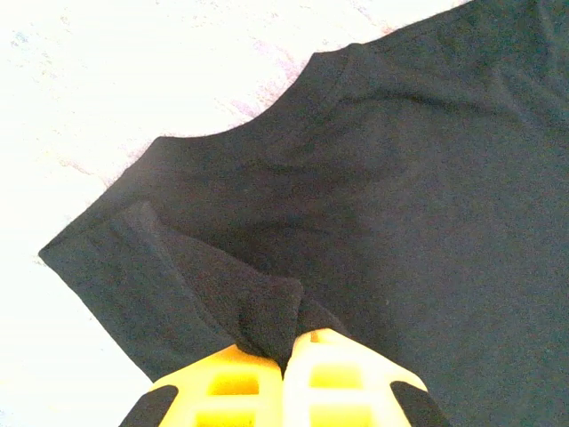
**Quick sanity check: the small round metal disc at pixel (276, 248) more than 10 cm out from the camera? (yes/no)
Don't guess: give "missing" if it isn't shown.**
missing

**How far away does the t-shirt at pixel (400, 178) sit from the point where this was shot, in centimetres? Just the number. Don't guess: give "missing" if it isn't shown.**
26.2

